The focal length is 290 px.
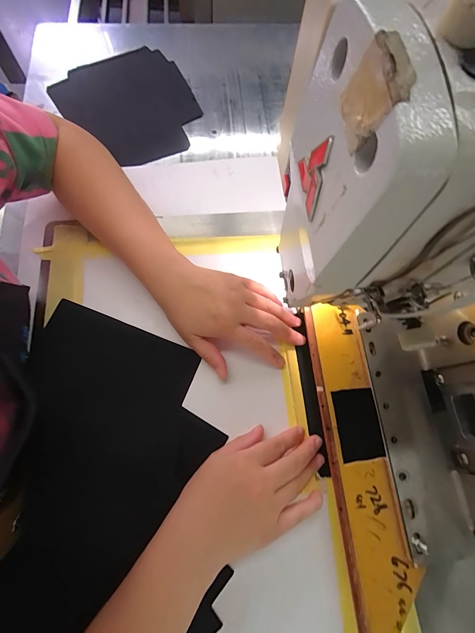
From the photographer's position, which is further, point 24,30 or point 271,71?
point 24,30

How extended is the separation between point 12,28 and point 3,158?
89.17 inches

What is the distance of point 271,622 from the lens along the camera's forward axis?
25.6cm

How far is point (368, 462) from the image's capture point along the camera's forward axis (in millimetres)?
273

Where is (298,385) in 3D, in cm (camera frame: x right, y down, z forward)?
(6.7, 7.6, 32.1)

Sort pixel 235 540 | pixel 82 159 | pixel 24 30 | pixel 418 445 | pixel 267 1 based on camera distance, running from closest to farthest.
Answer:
pixel 235 540 < pixel 418 445 < pixel 82 159 < pixel 267 1 < pixel 24 30

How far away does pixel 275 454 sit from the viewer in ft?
0.85

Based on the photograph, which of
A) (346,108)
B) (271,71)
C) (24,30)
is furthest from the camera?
(24,30)

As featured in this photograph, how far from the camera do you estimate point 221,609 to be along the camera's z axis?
0.832 feet

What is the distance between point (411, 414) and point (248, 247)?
0.841 ft

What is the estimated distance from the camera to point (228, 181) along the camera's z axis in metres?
0.40

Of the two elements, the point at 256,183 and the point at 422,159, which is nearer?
the point at 422,159

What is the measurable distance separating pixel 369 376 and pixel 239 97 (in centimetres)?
44.7

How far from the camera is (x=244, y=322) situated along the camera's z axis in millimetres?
304

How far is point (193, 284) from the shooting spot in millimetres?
297

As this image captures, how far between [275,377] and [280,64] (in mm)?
485

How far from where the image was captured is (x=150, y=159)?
401mm

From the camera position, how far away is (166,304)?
30.1 cm

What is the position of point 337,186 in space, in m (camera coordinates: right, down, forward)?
(0.044, -0.057, 0.129)

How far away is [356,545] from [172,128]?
539 millimetres

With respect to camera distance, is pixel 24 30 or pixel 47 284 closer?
pixel 47 284

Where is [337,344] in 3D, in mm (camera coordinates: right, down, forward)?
(105, 29, 306)

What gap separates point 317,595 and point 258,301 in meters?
0.28
